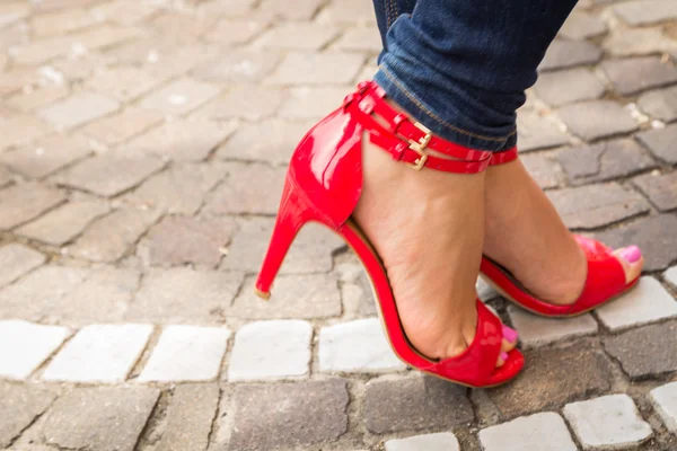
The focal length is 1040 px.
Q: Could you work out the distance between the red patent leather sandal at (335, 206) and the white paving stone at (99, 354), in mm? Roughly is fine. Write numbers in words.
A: two hundred twenty-three millimetres
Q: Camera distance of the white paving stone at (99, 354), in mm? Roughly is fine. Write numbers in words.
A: seven hundred sixty millimetres
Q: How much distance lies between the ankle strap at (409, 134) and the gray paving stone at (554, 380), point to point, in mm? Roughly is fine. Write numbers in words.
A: two hundred three millimetres
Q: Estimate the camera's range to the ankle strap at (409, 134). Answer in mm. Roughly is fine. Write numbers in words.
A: six hundred twenty-two millimetres
